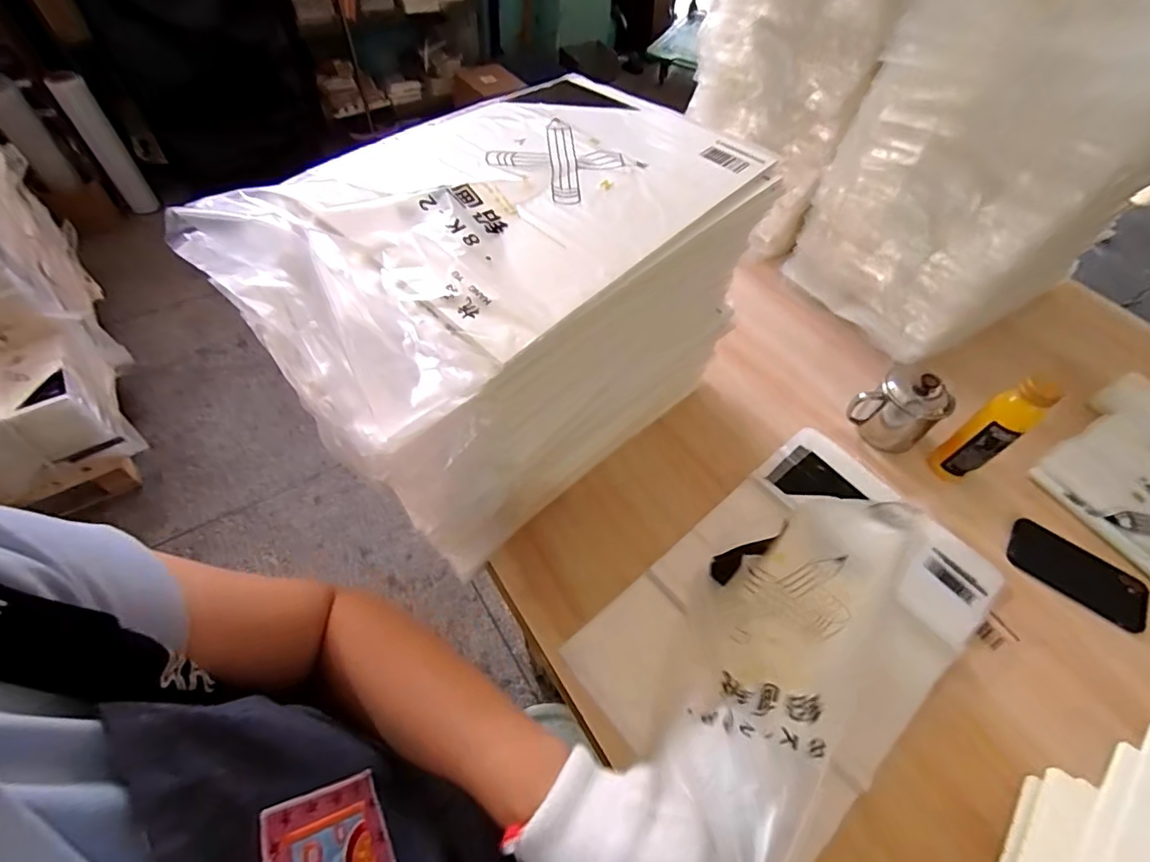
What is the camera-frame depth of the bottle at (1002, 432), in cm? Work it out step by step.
Opposite edges: (934, 472), (1053, 383)
True size across the line of sight ≈ 18.4 cm
Size in pixels = √((1053 - 934)² + (472 - 383)²) = 149 px
Focal length ≈ 520 px
Distance from the camera = focal length × true size / size in pixels = 520 × 18.4 / 149 = 64.2 cm
